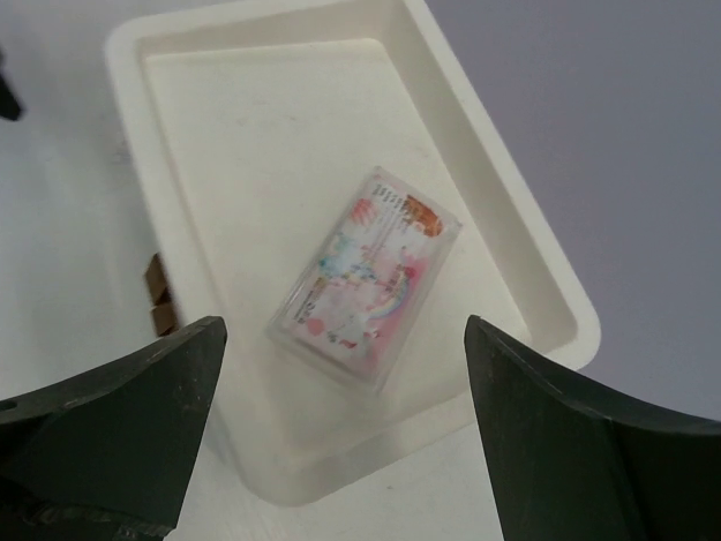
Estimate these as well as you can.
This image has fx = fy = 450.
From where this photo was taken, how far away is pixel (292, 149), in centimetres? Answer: about 27.1 centimetres
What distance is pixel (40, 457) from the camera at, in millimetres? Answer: about 66 millimetres
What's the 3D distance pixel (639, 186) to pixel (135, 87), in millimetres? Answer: about 373 millimetres
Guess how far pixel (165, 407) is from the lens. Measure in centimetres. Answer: about 10.7 centimetres
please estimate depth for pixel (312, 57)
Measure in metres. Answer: about 0.298 metres
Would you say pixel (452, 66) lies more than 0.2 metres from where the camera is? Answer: yep
